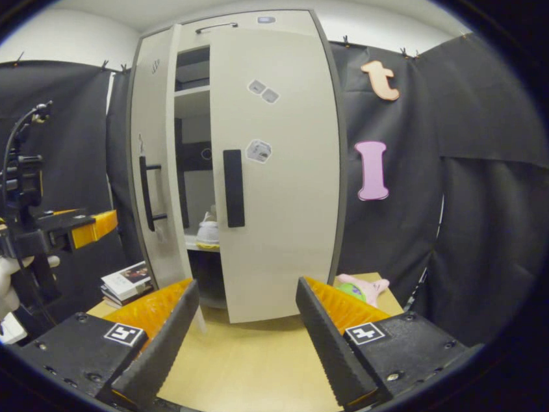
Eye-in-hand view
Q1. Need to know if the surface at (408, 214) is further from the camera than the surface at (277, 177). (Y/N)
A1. Y

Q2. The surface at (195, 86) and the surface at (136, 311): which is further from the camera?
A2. the surface at (195, 86)

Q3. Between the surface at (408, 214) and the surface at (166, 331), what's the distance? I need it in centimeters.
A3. 116.7cm

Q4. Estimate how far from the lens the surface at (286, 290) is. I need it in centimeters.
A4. 47.1cm

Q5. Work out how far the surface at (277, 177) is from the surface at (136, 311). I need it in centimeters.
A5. 34.5cm

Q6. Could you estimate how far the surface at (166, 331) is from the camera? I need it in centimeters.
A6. 7.4cm

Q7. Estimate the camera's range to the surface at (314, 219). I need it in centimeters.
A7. 43.2cm

